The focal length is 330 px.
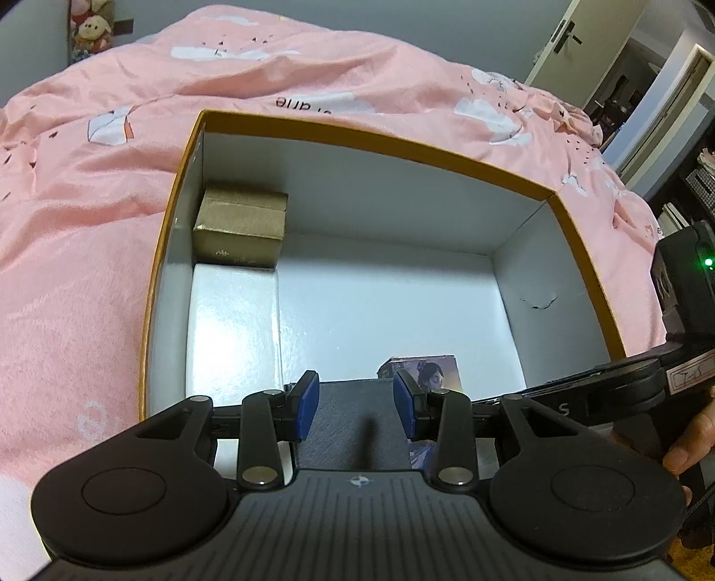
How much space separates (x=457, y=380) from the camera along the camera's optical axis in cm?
24.0

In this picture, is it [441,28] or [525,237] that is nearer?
[525,237]

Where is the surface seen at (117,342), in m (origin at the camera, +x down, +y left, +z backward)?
(0.020, 0.112, -0.124)

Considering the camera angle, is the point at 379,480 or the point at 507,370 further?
the point at 507,370

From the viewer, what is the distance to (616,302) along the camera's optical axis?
0.843ft

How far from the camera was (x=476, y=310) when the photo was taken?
1.018 feet

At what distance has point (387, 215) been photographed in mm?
272

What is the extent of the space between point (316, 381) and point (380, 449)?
0.08 meters

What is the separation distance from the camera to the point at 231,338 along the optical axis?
0.19 m

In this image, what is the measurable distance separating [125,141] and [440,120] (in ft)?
1.36

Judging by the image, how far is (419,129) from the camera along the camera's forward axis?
394 mm

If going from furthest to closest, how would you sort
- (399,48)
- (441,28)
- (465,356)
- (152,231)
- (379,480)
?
(441,28) > (399,48) > (465,356) > (152,231) > (379,480)

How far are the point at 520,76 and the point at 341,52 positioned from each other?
5.800ft

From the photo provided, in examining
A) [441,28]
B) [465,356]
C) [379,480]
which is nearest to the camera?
[379,480]

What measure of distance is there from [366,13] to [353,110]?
1.49m

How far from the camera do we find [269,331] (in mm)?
205

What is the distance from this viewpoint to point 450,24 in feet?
4.32

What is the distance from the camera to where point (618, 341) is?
0.20 metres

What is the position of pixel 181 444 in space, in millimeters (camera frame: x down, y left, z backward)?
(34, 42, -66)

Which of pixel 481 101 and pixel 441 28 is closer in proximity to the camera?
pixel 481 101

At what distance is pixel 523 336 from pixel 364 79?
16.85 inches

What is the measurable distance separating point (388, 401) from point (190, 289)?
14.6cm

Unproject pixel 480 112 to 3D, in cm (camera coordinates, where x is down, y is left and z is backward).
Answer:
(-36.7, -23.6, -55.2)
